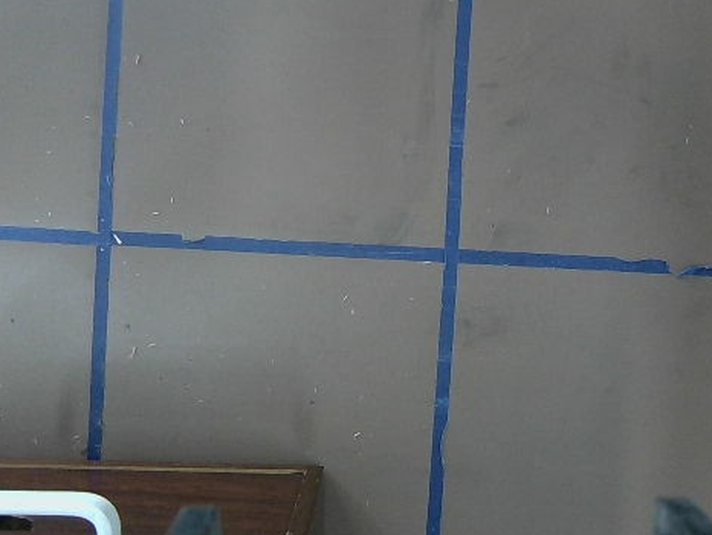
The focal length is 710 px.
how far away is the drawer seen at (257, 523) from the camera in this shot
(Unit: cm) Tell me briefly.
In this image, the depth of the drawer seen at (257, 523) is roughly 41.6 cm.
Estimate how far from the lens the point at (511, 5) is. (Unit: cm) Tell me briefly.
The estimated depth of the point at (511, 5) from the camera is 48.9 cm.
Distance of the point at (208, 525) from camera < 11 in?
Yes.
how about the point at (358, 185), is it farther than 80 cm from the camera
No.
